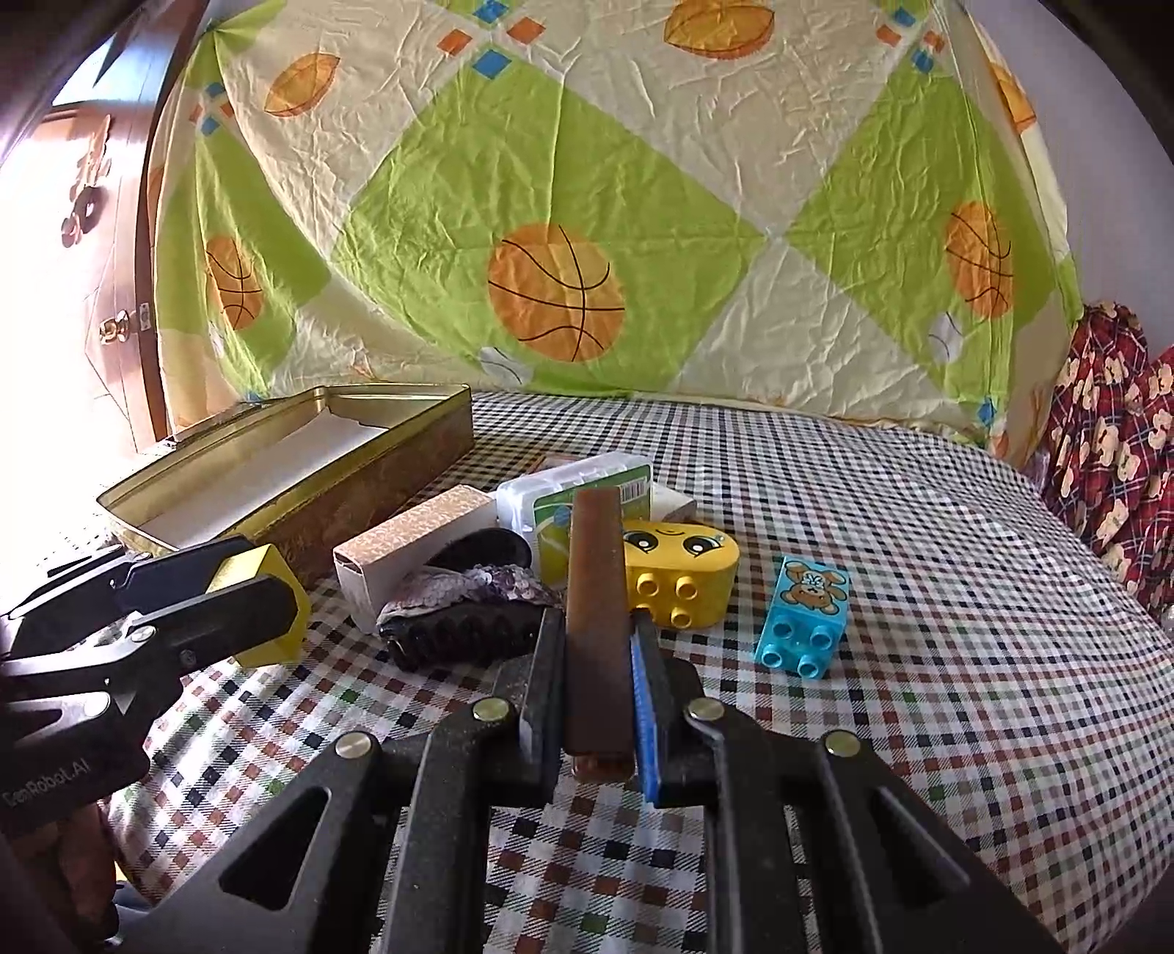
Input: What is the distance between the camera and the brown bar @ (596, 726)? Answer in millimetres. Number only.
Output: 89
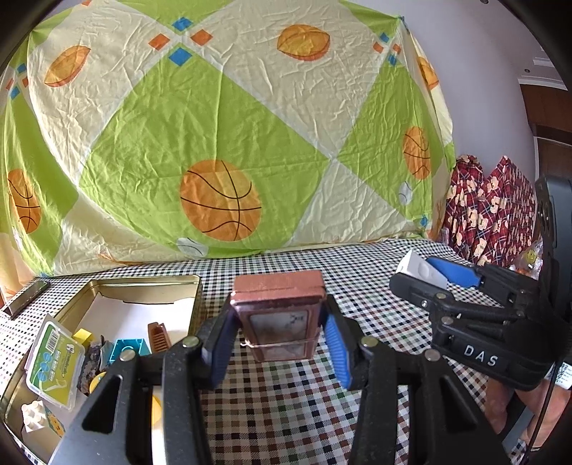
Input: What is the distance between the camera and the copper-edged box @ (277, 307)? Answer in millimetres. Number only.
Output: 92
